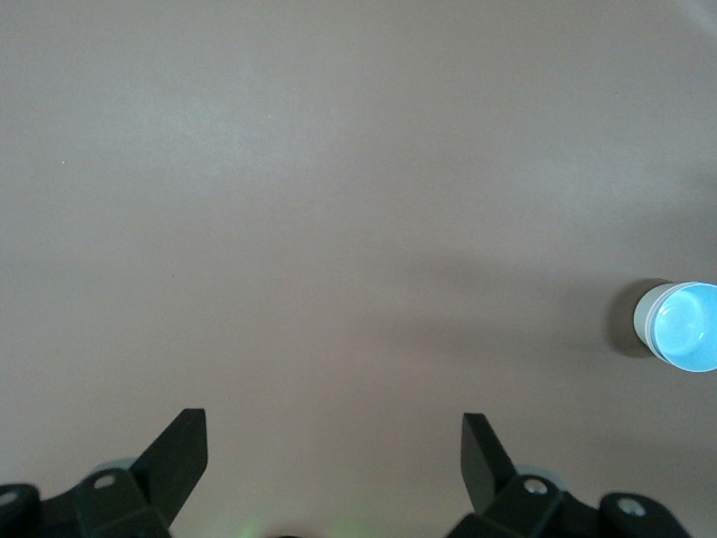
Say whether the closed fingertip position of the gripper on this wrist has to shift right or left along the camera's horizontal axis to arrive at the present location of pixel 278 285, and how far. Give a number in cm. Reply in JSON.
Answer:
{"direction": "left", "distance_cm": 10.8}

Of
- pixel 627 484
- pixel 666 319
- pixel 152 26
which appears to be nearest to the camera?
pixel 152 26

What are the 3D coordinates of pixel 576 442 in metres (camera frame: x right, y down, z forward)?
(0.331, 0.260, 0.665)

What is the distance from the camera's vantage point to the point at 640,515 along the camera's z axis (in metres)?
0.094

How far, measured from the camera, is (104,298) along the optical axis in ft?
2.010

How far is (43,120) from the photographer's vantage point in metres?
0.571

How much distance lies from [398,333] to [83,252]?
45.7 cm

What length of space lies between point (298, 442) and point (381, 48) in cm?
57.0

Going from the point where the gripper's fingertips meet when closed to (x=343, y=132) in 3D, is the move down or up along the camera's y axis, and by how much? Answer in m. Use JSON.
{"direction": "up", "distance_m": 0.252}

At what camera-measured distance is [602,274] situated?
0.622 metres

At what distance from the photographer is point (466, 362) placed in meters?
0.640

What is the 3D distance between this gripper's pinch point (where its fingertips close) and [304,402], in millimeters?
504

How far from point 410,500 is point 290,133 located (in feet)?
1.887

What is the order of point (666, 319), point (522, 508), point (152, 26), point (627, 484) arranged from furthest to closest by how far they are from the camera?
point (627, 484) > point (666, 319) > point (152, 26) > point (522, 508)

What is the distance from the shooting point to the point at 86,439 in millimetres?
647

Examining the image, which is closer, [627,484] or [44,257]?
[44,257]

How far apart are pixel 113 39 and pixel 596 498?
0.963 m

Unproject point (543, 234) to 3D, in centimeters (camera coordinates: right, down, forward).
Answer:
(25.7, -5.5, 61.1)

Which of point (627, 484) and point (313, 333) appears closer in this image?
point (313, 333)

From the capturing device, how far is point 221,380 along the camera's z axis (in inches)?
25.06

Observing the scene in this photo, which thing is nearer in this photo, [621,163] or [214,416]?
[621,163]

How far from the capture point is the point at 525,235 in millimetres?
611

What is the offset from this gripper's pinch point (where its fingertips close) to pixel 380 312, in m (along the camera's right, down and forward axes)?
(0.037, -0.007, 0.460)

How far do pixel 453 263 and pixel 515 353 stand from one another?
16.6 cm

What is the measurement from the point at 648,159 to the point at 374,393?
50.8 cm

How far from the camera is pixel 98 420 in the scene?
2.108ft

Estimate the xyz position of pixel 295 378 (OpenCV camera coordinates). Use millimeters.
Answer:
(-98, 153, 638)
